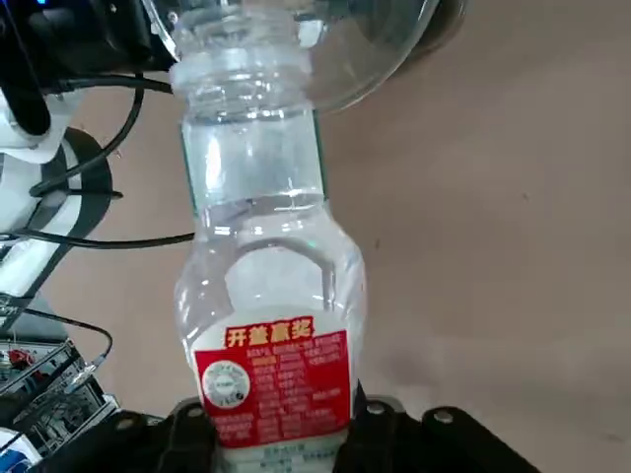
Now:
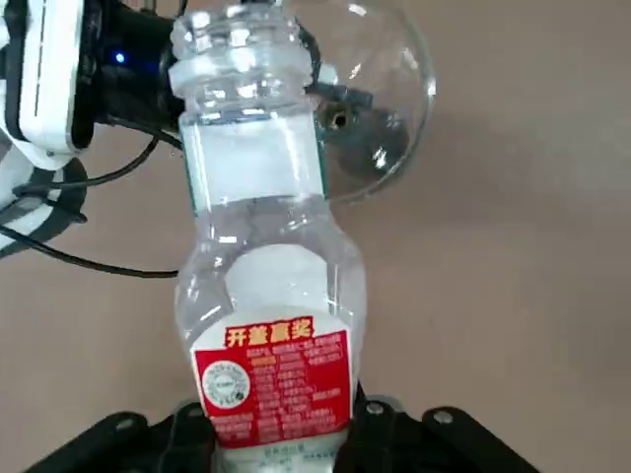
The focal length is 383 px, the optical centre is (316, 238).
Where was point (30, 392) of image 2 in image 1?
[165, 339]
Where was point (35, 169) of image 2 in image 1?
[41, 166]
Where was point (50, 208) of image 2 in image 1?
[79, 197]
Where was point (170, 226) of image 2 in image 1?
hidden
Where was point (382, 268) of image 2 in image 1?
[454, 149]
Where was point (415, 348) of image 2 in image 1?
[512, 228]
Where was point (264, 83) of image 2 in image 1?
moved
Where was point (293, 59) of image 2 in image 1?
moved
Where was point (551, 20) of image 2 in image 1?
out of view
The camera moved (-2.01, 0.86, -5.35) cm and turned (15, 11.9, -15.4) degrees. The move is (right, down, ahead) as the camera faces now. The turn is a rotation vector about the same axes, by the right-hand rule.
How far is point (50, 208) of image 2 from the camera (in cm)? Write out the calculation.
Match in image 1: (79, 197)
Lens distortion: small
Corrected for the turn = (79, 197) rotated by (-15, -11.9, 15.4) degrees = (-33, 216)
Shift in x = -33 - 50 = -83 px
Pixels from centre = -33 - 316 = -349 px
Depth = (focal length * move right - pixels from centre * move ahead) / shift = (383 * (-2.01) - (-349) * (-5.35)) / (-83) = (-769.83 - 1867.15) / (-83) = -2636.98 / (-83) = 31.8 cm
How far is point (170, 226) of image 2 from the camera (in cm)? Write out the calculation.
Match in image 1: hidden, so can't triangulate
Estimated depth ~ 66.1 cm
